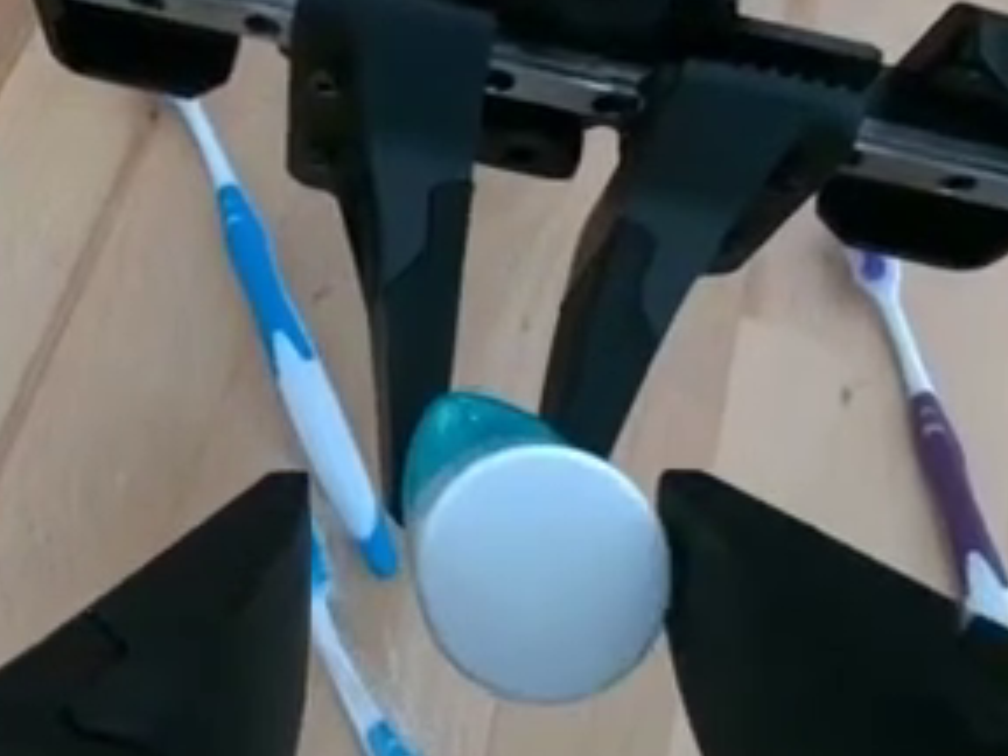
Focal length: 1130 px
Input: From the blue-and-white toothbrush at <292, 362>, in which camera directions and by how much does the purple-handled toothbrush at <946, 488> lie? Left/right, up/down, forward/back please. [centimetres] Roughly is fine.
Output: right 19, down 4, forward 2
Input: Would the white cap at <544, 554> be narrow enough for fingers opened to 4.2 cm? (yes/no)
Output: Yes
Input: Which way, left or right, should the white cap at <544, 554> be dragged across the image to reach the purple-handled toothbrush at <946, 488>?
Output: right
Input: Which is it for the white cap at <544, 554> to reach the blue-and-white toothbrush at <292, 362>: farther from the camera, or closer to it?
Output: farther
